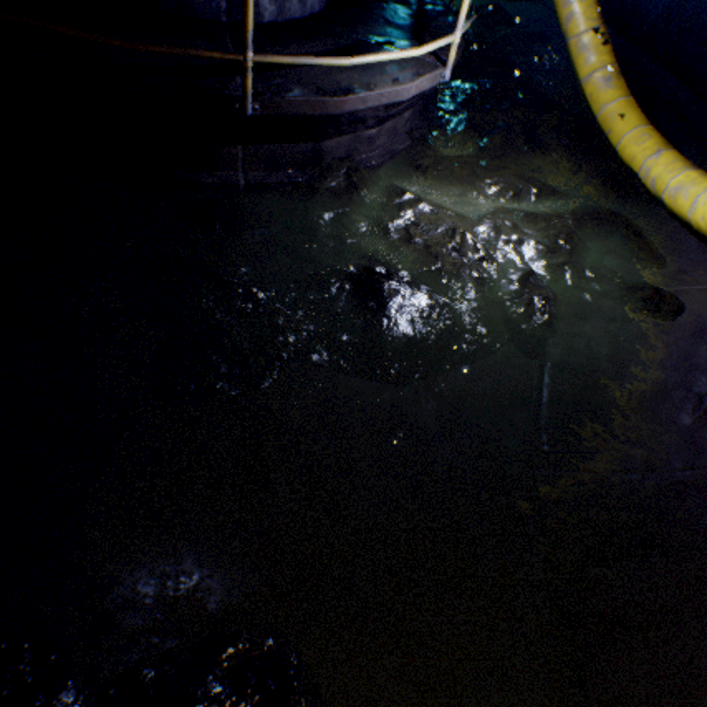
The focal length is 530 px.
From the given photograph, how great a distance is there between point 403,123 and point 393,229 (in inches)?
55.0

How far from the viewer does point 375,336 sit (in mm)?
3269

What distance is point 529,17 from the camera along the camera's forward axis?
27.0 feet

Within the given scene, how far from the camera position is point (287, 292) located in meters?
3.51

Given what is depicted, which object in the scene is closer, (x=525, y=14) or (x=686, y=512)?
(x=686, y=512)

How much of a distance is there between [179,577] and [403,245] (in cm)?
245

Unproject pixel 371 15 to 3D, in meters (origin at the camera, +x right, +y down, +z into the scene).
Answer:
(0.18, -3.27, 4.80)

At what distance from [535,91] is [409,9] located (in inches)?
71.8

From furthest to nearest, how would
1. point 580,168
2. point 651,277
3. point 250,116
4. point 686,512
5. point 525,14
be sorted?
point 525,14, point 580,168, point 651,277, point 250,116, point 686,512

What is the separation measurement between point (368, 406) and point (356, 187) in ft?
6.32

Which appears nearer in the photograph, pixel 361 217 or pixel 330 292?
pixel 330 292

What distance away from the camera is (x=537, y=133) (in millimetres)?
5178

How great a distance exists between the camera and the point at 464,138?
5.12m

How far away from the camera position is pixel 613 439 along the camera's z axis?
9.85 feet

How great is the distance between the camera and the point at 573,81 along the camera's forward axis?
6839 mm

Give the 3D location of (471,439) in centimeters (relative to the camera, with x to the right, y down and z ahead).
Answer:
(68, 48, 306)

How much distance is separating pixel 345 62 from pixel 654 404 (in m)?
2.90

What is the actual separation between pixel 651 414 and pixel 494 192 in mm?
2254

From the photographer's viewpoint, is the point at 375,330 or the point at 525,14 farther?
the point at 525,14

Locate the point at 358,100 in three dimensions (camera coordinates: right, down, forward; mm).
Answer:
(43, -1802, 3593)

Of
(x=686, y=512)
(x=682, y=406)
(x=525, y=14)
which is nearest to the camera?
(x=686, y=512)

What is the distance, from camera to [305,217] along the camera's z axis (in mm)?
3952

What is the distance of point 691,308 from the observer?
12.2ft
